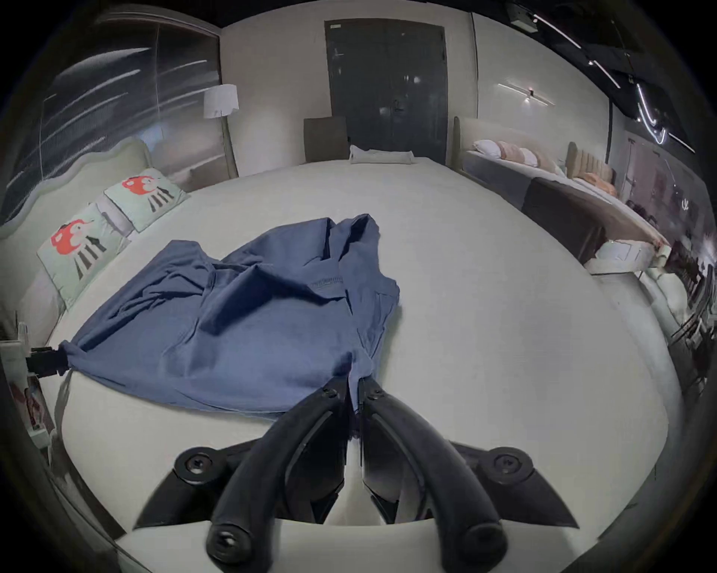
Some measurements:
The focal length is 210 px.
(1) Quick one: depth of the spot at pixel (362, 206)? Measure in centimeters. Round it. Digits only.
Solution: 44
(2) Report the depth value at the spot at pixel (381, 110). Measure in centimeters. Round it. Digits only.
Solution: 197
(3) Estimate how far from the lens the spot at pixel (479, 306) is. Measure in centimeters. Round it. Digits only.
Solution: 21
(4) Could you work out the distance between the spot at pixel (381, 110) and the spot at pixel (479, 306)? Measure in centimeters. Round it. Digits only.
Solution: 280
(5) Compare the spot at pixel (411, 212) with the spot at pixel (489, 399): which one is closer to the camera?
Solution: spot at pixel (489, 399)
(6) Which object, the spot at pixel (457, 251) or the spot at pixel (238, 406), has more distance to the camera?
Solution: spot at pixel (457, 251)
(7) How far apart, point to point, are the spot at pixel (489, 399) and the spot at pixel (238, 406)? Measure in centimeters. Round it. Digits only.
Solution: 19
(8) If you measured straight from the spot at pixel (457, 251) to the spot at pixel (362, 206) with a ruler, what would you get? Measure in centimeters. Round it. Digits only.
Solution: 23
